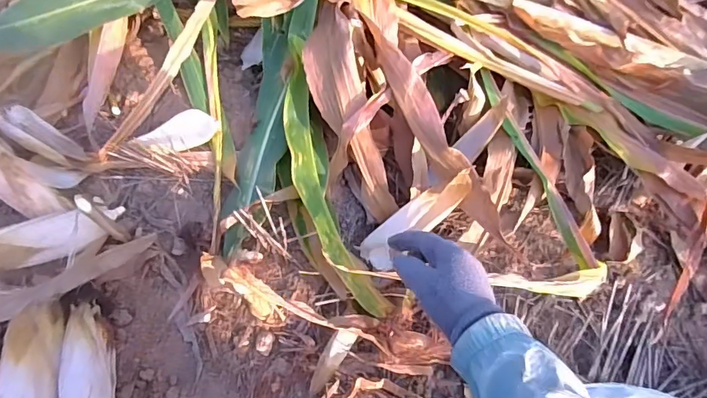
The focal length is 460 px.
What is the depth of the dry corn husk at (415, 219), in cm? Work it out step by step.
Opposite edges: (369, 263), (468, 168)
True size ≈ 21.9 cm
Size in the image = √((468 - 369)² + (263 - 168)²) = 137 px
Depth = focal length × true size / size in the image = 460 × 21.9 / 137 = 73.5 cm
